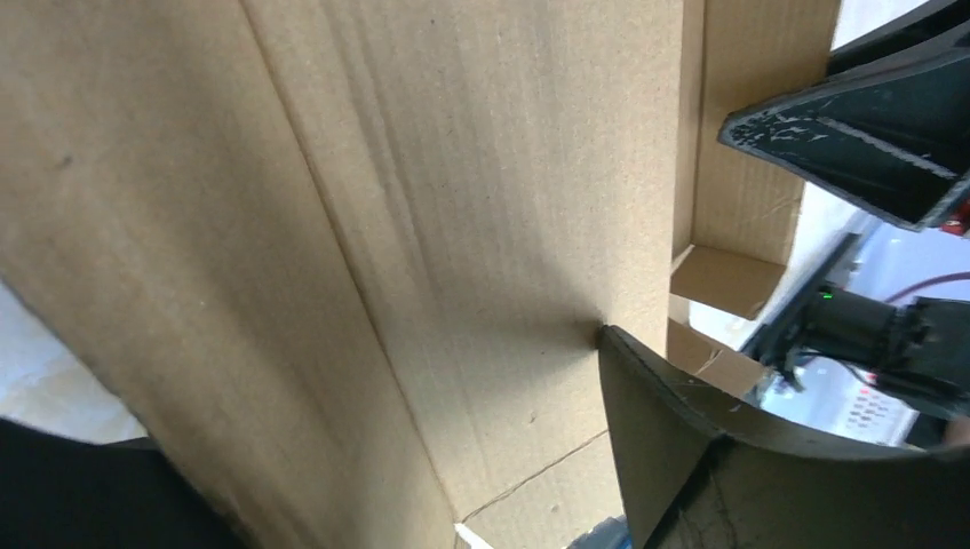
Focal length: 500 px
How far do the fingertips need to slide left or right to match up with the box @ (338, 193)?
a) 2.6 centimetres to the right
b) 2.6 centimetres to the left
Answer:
b)
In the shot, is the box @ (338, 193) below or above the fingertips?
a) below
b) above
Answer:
b)
